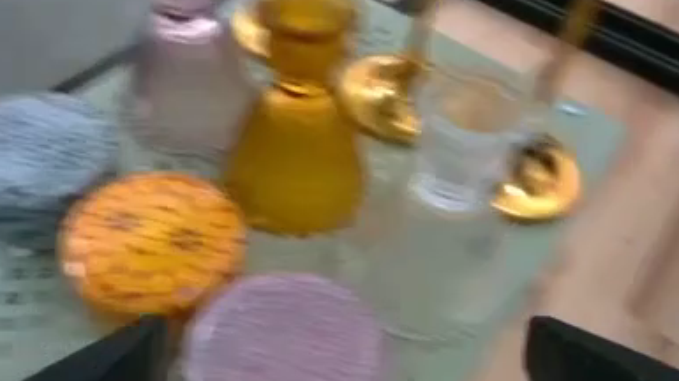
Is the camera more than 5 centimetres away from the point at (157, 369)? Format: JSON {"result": true}
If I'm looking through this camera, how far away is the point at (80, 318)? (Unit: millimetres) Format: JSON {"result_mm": 210}
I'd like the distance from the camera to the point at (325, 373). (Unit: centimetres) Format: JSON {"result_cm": 17.2}
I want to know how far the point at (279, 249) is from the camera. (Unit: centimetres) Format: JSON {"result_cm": 24.4}
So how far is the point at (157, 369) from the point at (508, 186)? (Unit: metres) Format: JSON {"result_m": 0.211}
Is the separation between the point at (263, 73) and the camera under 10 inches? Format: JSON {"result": false}
